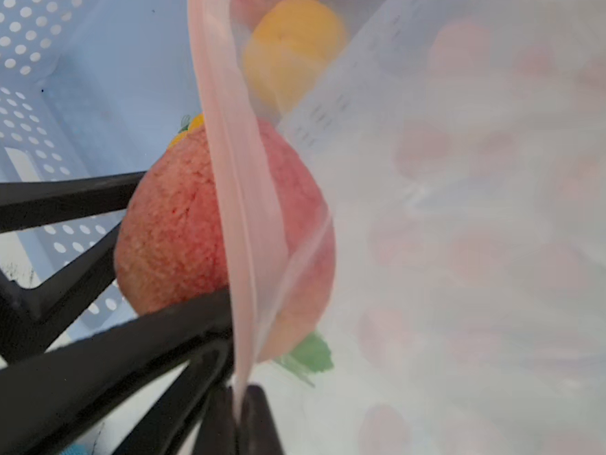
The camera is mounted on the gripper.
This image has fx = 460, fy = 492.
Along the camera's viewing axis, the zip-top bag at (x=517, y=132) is 26.2 cm out.
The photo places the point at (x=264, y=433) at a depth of 8.4 cm.
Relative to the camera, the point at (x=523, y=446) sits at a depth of 26.2 cm.
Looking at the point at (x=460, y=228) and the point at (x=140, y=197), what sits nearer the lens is the point at (x=140, y=197).
